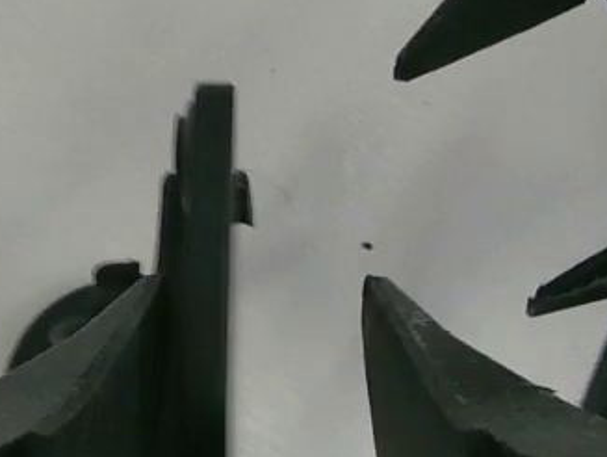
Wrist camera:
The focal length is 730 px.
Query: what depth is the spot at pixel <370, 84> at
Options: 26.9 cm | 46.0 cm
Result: 46.0 cm
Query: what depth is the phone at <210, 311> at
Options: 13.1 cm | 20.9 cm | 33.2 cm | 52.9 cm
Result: 13.1 cm
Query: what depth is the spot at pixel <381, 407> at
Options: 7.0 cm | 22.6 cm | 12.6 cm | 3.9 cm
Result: 12.6 cm
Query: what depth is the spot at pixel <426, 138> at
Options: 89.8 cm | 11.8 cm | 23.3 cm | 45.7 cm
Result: 45.7 cm
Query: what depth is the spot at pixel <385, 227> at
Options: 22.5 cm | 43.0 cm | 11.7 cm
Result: 43.0 cm
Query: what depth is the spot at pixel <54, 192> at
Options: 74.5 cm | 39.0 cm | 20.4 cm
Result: 39.0 cm
